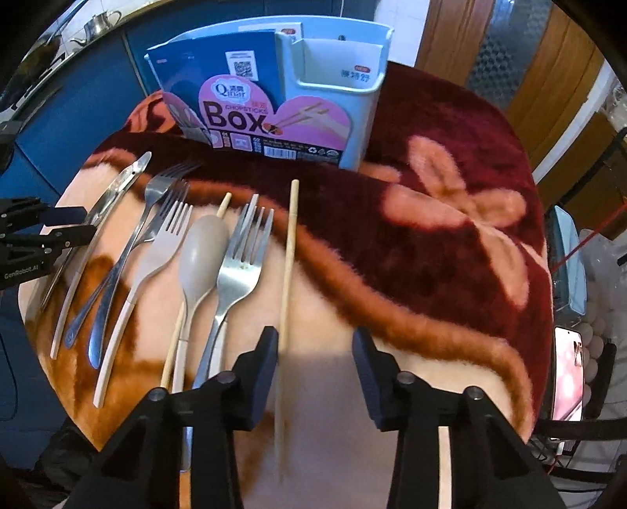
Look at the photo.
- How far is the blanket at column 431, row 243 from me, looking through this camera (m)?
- 0.148m
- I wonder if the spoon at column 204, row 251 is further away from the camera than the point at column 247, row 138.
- Nope
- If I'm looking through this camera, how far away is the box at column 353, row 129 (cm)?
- 14.1cm
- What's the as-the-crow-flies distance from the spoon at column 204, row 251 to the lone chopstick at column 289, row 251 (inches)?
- 2.0in
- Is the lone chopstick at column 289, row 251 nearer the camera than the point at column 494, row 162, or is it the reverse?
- The lone chopstick at column 289, row 251
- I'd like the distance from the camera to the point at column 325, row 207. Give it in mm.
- 156mm
